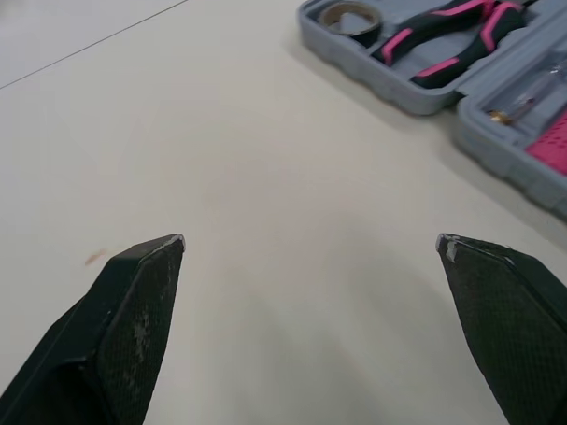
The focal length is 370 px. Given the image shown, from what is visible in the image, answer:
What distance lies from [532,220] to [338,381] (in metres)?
0.119

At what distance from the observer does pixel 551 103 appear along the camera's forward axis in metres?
0.198

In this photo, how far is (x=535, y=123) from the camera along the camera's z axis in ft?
0.632

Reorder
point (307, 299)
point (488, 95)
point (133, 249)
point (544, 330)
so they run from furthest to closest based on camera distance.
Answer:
point (488, 95), point (307, 299), point (133, 249), point (544, 330)

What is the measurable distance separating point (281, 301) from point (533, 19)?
0.234 m

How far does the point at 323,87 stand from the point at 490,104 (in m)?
0.094

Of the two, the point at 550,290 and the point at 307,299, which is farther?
the point at 307,299

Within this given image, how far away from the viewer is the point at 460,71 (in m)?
0.205

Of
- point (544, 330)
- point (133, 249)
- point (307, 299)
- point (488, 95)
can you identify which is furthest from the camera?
point (488, 95)

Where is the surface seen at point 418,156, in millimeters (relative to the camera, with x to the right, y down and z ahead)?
(72, -30, 196)

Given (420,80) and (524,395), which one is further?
(420,80)

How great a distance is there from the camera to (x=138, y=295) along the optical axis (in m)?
0.068

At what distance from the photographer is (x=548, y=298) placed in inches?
2.50

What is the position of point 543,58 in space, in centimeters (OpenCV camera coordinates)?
(14.8, -8.8, 20.8)

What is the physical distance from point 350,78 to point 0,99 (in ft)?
0.788

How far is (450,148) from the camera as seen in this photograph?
197 mm

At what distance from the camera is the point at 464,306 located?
0.088 meters

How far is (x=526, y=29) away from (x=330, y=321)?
21.3cm

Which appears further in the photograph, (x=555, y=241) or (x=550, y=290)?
(x=555, y=241)

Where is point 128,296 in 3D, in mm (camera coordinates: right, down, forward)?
(-27, 15, 64)

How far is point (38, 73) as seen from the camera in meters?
0.265

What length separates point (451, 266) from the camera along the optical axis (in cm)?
9.5

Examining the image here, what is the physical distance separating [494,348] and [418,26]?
0.209 meters
